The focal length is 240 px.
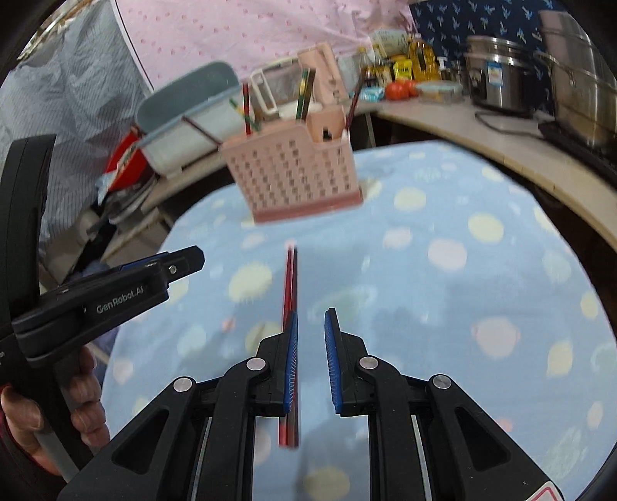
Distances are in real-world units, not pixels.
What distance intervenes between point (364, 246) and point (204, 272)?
23.8cm

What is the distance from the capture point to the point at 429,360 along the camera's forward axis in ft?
0.552

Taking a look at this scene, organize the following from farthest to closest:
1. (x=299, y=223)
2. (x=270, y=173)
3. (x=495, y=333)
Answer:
1. (x=299, y=223)
2. (x=270, y=173)
3. (x=495, y=333)

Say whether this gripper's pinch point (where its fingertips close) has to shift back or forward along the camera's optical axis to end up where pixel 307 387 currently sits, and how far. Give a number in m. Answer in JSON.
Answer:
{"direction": "forward", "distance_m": 0.055}

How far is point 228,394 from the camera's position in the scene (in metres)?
0.061

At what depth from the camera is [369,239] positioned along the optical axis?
290 mm

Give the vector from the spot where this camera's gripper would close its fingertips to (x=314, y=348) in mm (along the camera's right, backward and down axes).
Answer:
(3, -81, 45)

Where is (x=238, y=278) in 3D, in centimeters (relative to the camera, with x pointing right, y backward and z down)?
(-9.5, -30.9, 2.5)

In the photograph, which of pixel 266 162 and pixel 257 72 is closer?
pixel 266 162

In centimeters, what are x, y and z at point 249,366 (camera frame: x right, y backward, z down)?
(-2.1, -7.5, 3.7)

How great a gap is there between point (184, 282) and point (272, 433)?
0.269 metres

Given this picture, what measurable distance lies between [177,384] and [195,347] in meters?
0.215

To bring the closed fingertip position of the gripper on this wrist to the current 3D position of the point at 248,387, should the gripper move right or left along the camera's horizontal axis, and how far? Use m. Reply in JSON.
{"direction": "left", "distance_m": 0.021}

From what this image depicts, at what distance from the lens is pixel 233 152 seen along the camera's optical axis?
11.99 inches

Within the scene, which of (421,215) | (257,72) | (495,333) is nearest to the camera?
(495,333)

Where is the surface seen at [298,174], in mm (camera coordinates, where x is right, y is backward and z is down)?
(-17, -320, -120)

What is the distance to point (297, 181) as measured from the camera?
328 mm

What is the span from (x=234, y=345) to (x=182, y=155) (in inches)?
26.09

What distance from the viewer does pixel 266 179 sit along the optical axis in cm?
33.7

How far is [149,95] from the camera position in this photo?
53.5cm

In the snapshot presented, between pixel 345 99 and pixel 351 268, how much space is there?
778mm

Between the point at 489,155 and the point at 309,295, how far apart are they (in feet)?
1.388

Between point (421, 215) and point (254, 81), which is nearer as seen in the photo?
point (421, 215)

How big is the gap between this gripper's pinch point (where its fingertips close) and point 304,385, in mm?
93

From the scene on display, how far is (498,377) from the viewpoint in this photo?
13.2 centimetres

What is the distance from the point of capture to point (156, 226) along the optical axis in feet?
2.235

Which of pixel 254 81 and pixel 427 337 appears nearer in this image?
pixel 427 337
